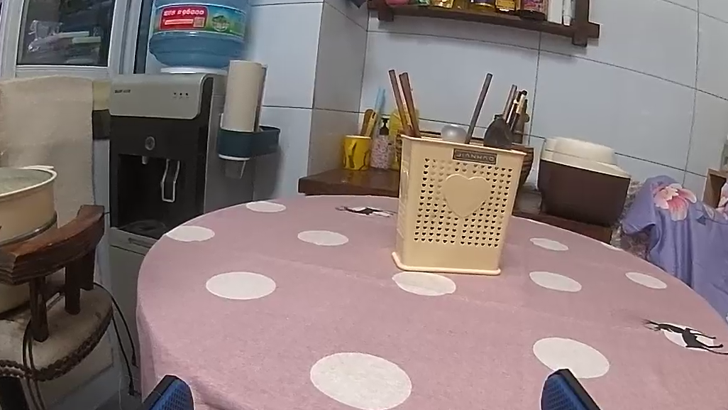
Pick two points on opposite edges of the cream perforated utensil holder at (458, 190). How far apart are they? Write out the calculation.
Physical size ≈ 14.1 cm
Edges: (398, 202), (512, 211)
Size in the image = √((512 − 398)² + (211 − 202)²) = 114 px
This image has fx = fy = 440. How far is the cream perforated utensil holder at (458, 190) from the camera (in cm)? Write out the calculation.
Depth = focal length × physical size / size in the image = 440 × 14.1 / 114 = 54.4 cm
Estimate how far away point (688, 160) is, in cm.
121.0
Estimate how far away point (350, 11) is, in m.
1.23
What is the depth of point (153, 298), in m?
0.38
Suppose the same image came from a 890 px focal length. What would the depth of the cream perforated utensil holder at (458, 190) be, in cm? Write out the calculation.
Depth = focal length × physical size / size in the image = 890 × 14.1 / 114 = 110.1 cm
